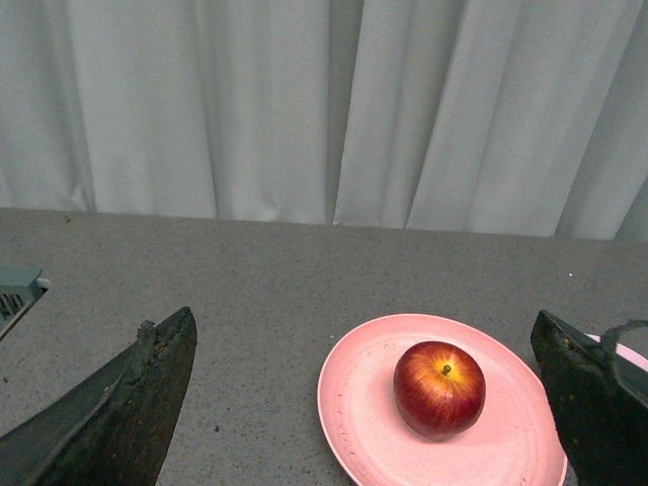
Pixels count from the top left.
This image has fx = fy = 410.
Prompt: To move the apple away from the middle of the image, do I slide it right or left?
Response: Right.

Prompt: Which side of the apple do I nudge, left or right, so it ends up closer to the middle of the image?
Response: Right.

